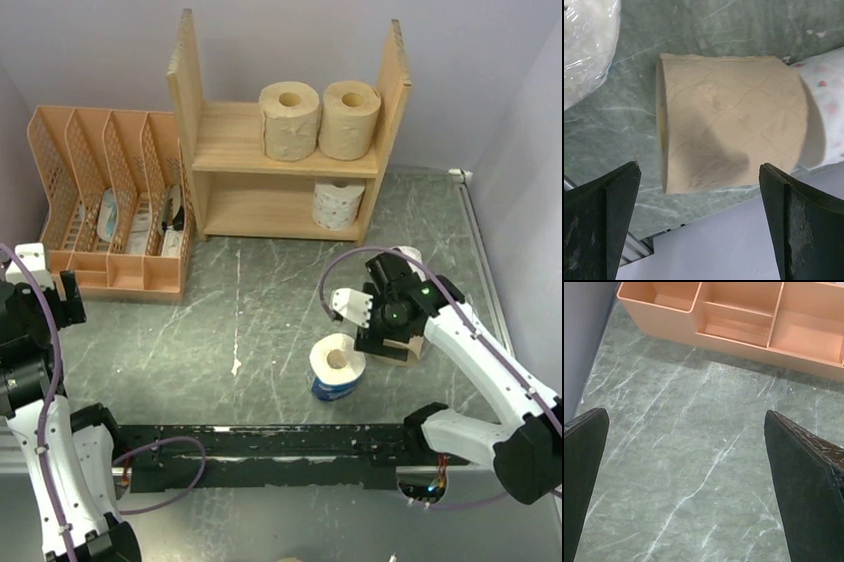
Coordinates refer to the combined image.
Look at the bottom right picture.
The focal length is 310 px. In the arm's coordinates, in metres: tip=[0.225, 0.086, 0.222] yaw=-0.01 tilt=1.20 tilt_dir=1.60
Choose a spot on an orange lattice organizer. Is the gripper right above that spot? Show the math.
Orange lattice organizer: at (786, 322)
Going straight down, the gripper lands at: (719, 457)
Gap right in the image ≈ 0.080 m
Gap up in the image ≈ 0.148 m
Image right, in the arm's axes = (cos(yaw), sin(yaw)) = (cos(-0.01), sin(-0.01)) = (1.000, -0.010)
Image up, in the arm's axes = (-sin(yaw), cos(yaw)) = (0.010, 1.000)
Move = gap right × image right + gap up × image up = 0.080 × (1.000, -0.010) + 0.148 × (0.010, 1.000) = (0.081, 0.147) m
New position = tip + move = (0.225, 0.086) + (0.081, 0.147) = (0.306, 0.233) m
Distance to move = √(0.081² + 0.147²) = 0.168 m
Lined up (within 0.02 m)? 0.168 ≥ 0.02, so no
